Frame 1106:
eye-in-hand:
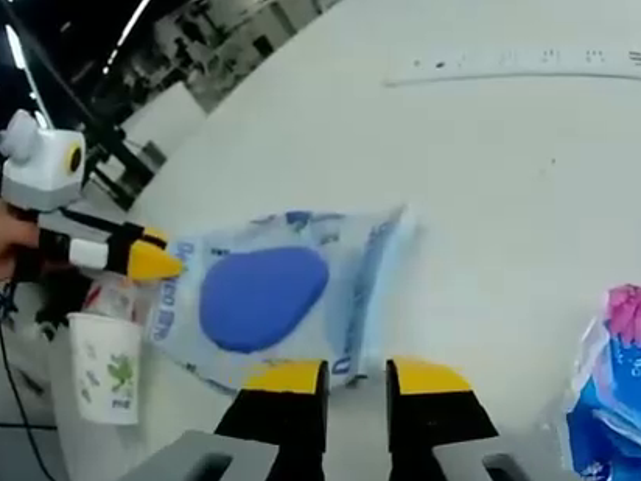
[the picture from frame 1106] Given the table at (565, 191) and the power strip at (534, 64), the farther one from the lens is the power strip.
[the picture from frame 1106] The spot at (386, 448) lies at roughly five inches from the camera.
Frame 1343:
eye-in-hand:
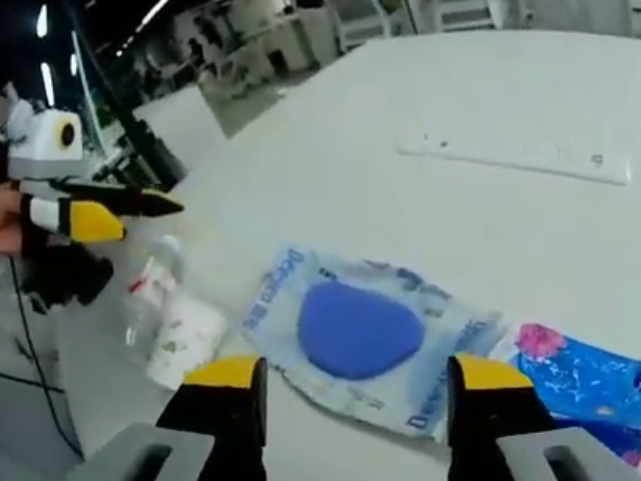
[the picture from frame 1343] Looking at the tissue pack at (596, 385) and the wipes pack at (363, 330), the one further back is the wipes pack.
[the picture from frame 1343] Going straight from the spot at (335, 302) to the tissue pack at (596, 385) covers nine inches.
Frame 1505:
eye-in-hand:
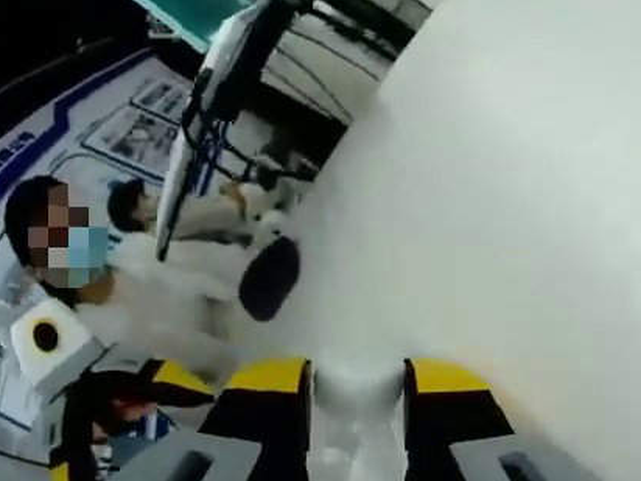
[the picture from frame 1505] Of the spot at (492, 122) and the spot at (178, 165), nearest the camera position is the spot at (492, 122).
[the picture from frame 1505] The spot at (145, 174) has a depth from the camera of ninety-one inches.
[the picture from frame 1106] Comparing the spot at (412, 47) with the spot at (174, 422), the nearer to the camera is the spot at (174, 422).
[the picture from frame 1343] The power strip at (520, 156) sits twelve inches from the camera.
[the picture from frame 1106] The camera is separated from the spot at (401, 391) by three inches.
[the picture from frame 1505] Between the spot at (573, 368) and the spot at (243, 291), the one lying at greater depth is the spot at (243, 291).
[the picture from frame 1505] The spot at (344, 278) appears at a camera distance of ten inches.
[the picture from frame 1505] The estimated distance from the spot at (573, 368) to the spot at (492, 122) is five inches.
